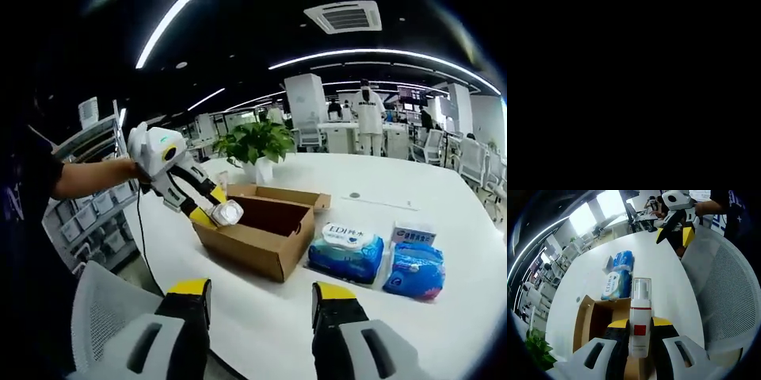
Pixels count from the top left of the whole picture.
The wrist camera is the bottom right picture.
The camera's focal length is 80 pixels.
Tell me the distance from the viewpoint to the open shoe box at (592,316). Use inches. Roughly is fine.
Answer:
9 in.
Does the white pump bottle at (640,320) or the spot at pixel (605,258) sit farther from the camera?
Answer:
The spot at pixel (605,258).
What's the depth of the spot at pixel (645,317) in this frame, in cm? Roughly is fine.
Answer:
10 cm.
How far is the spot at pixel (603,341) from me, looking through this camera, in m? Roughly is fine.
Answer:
0.05 m.
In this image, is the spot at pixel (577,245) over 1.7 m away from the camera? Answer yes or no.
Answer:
Yes.
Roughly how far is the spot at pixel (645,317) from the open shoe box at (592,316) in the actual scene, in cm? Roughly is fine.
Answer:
21 cm.
